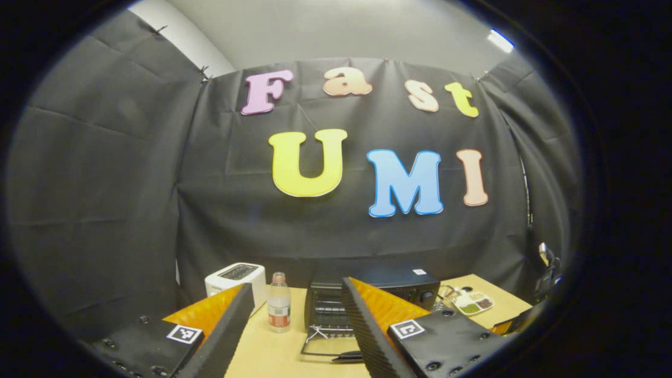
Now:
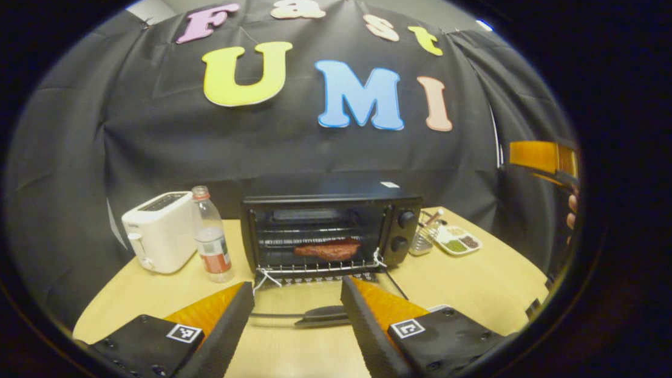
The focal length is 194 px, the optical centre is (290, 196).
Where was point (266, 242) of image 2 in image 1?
[319, 309]
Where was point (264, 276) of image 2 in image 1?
[316, 332]
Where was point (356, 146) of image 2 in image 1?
[400, 231]
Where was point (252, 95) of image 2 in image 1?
[315, 187]
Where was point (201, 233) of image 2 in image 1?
[273, 301]
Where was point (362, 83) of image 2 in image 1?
[407, 171]
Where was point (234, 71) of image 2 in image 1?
[298, 160]
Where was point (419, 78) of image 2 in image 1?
[458, 153]
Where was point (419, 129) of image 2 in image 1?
[457, 207]
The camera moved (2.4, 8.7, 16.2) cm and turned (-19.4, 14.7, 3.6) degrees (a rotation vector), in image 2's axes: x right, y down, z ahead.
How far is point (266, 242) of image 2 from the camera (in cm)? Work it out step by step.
Same point in image 1: (319, 309)
Lens distortion: too large to triangulate
Estimated depth ≈ 42.5 cm
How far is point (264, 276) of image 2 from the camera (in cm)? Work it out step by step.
Same point in image 1: (316, 332)
Lens distortion: too large to triangulate
Estimated depth ≈ 38.2 cm
